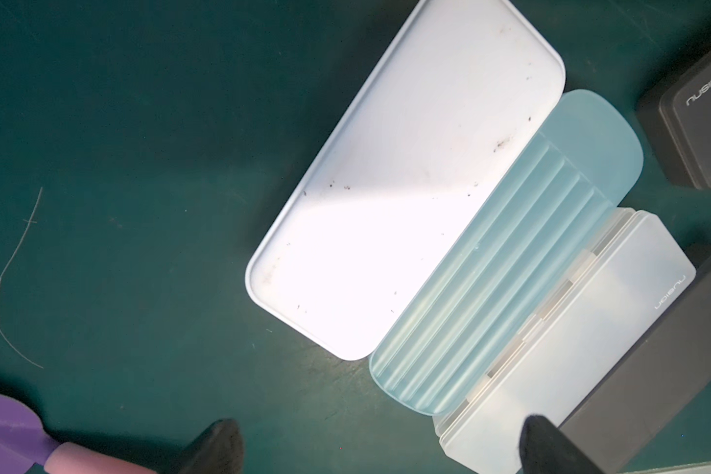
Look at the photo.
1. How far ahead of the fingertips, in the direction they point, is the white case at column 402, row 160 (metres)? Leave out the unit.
0.109
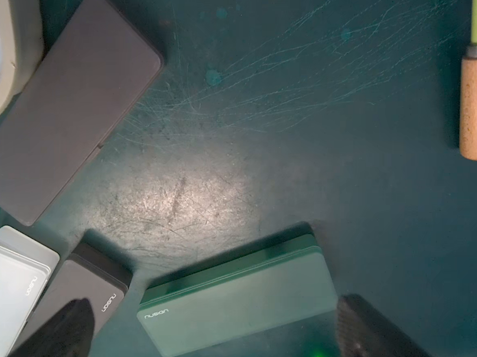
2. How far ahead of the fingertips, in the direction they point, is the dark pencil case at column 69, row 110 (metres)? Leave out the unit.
0.150
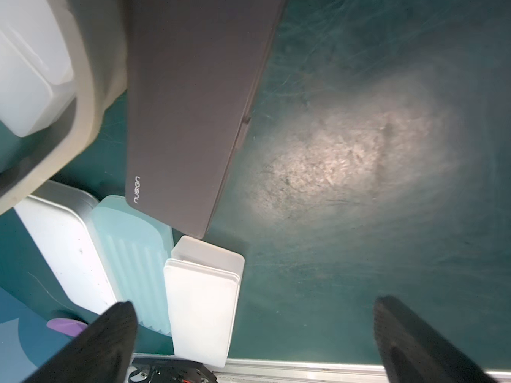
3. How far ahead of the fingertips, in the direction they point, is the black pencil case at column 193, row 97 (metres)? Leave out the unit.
0.077
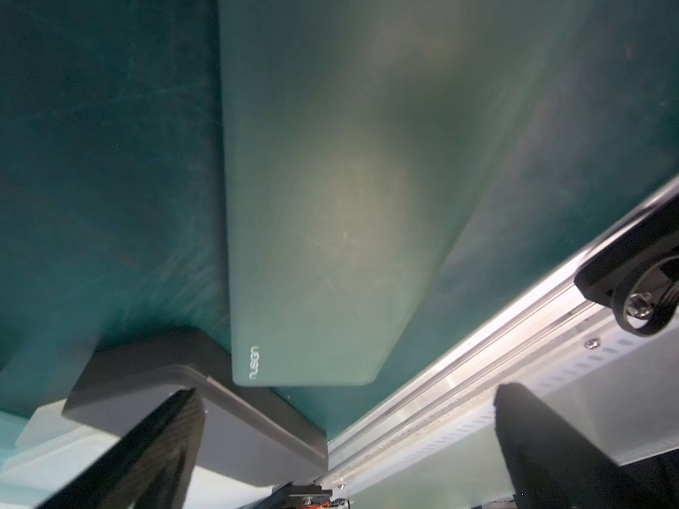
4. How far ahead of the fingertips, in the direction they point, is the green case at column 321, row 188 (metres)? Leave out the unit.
0.020
